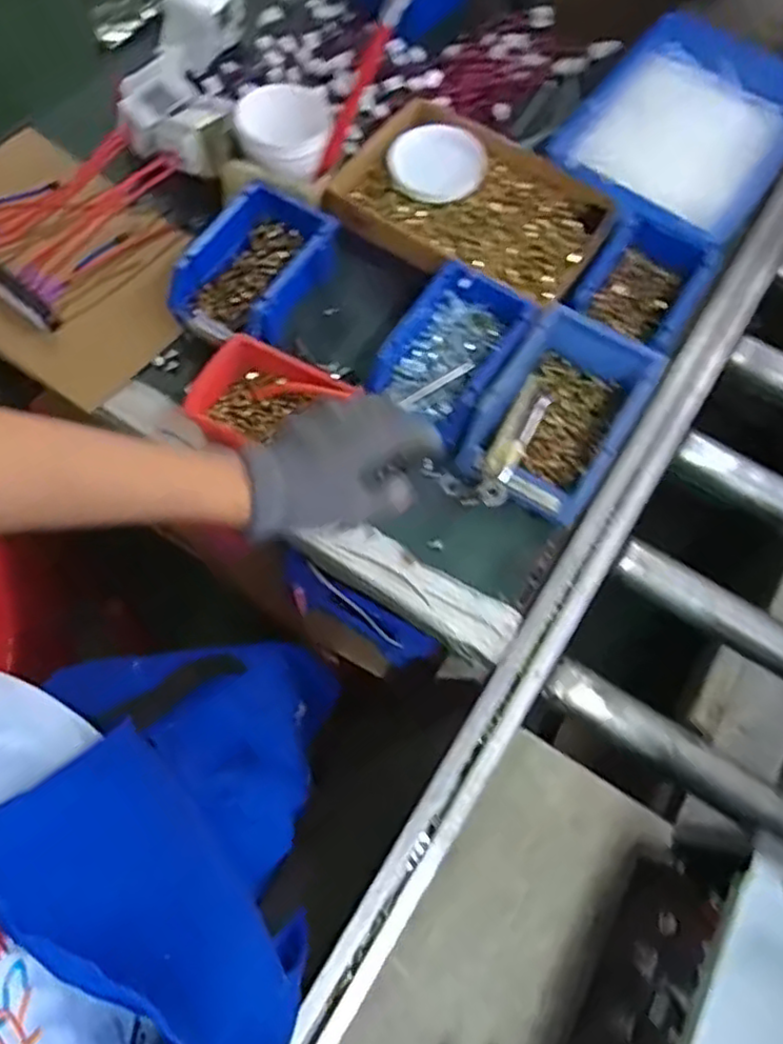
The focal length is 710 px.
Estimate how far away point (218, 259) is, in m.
0.685
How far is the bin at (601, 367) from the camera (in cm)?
66.7
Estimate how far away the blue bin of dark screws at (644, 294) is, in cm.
73.3
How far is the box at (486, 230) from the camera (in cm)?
77.0
